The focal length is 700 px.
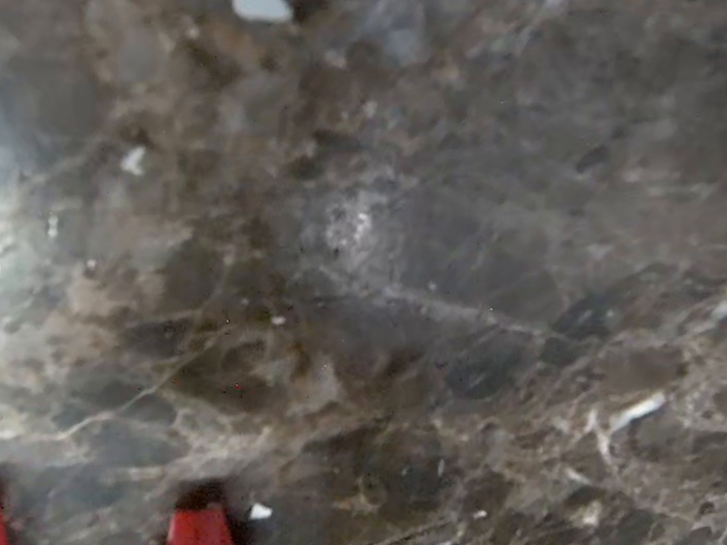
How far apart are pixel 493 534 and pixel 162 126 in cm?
9.8

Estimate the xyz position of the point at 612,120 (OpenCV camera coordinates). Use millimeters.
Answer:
(35, -20, 98)

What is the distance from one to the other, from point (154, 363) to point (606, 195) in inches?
2.75

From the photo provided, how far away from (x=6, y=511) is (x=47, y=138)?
5.8cm

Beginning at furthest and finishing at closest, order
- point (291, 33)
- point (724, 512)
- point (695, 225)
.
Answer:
point (724, 512) → point (695, 225) → point (291, 33)

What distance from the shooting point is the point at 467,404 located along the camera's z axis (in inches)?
4.68

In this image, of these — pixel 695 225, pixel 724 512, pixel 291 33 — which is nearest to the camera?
pixel 291 33

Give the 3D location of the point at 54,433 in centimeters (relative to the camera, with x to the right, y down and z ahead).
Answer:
(-4.5, 2.2, 10.3)

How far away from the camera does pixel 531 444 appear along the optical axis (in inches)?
5.04

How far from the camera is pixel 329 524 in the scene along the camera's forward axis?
4.96 inches

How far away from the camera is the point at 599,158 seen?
10.0 cm

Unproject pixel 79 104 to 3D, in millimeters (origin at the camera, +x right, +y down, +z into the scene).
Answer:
(-33, -18, 81)

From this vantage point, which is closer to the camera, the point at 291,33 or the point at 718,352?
the point at 291,33

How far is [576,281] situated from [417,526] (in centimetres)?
5.3

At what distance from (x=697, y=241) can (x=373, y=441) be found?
2.39 inches

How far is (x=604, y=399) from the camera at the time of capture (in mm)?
126

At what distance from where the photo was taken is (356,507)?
0.411ft

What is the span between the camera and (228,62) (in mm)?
82

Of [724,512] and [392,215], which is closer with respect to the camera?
[392,215]

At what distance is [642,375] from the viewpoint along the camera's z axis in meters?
0.125

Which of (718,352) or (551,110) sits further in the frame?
(718,352)

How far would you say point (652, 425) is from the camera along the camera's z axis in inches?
5.23

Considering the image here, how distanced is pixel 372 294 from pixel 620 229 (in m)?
0.039
